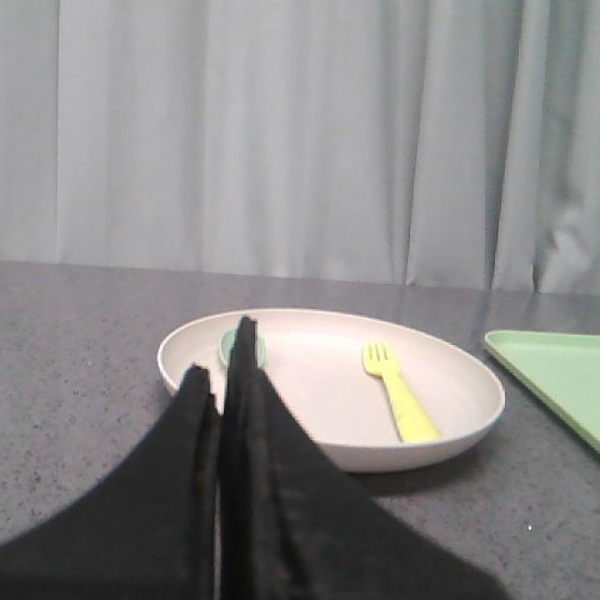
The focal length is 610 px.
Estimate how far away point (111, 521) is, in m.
0.067
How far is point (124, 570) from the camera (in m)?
0.056
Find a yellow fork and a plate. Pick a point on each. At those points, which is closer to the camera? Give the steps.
Yellow fork: at (415, 428), depth ≈ 36.3 cm
Plate: at (338, 403), depth ≈ 41.6 cm
Depths: 36.3 < 41.6
Closer: yellow fork
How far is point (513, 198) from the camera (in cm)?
76.2
